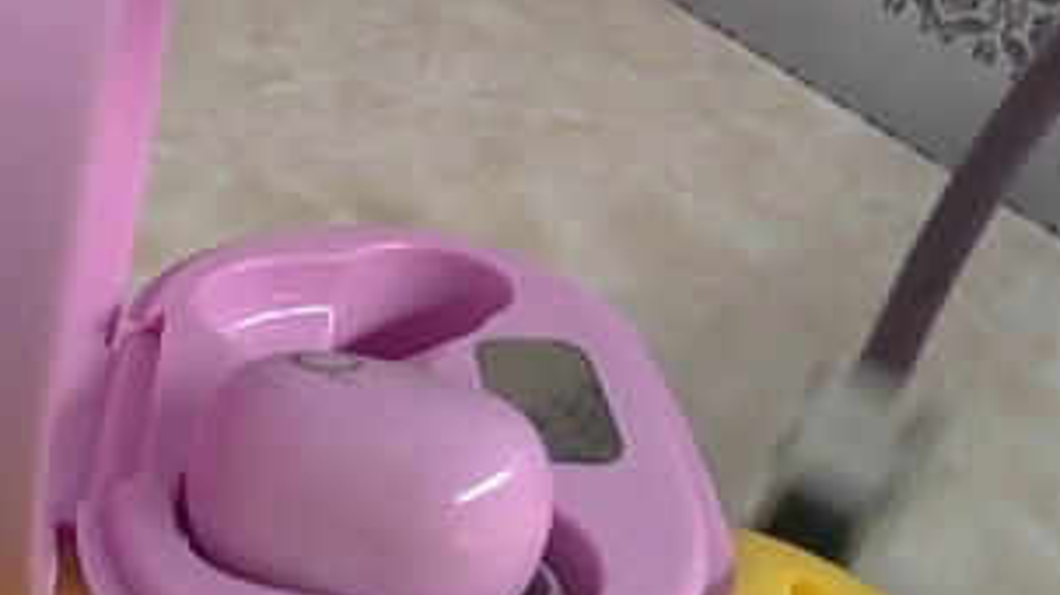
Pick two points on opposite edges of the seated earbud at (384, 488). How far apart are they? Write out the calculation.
Real span ~ 2.1 cm
Edges: (198, 433), (547, 537)
Apparent span = sqrt((547 - 198)**2 + (537 - 433)**2) = 364 px
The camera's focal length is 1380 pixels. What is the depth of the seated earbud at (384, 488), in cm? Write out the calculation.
Depth = focal length * real span / apparent span = 1380 * 2.1 / 364 = 8.0 cm
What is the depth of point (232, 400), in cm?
8.0
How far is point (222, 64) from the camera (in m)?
0.63
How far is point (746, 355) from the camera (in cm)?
55.8
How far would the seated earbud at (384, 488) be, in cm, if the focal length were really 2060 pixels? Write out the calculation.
Depth = focal length * real span / apparent span = 2060 * 2.1 / 364 = 11.9 cm
